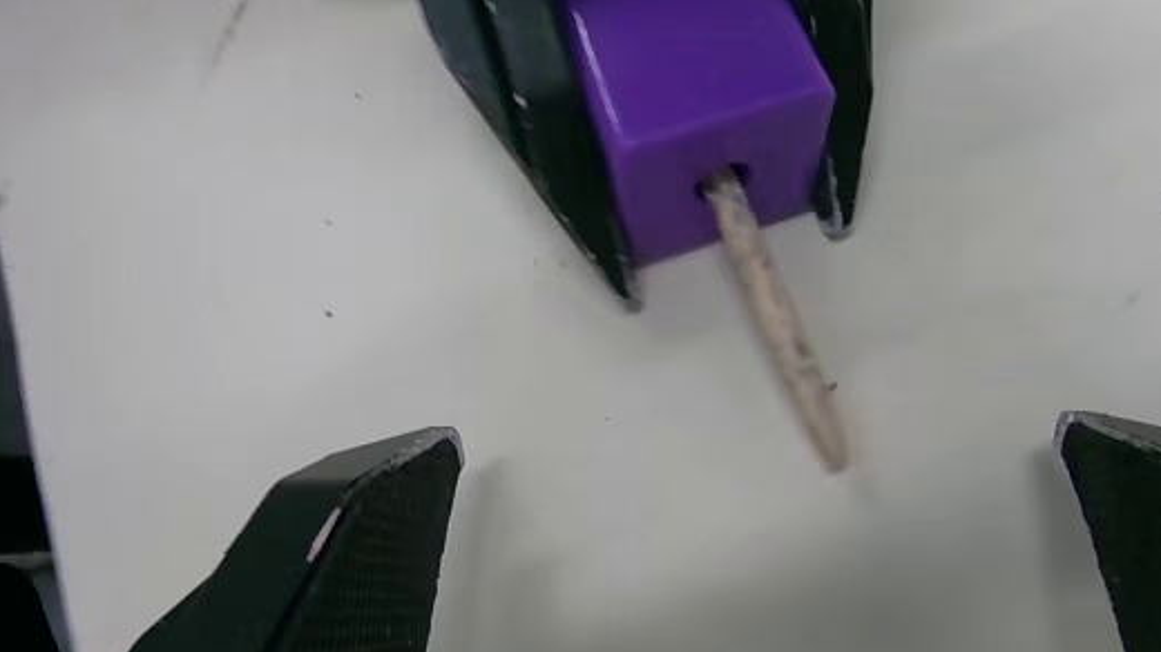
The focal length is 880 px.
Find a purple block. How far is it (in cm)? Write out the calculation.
Position in the image: (704, 77)
Edge pixels: (596, 121), (818, 59)
Apparent size = √((818 − 596)² + (121 − 59)²) = 230 px
Actual size ≈ 2.8 cm
Distance = focal length × actual size ÷ apparent size = 880 × 2.8 ÷ 230 = 10.7 cm
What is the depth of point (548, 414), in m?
0.121
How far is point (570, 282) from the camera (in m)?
0.127
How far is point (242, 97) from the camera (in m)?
0.143
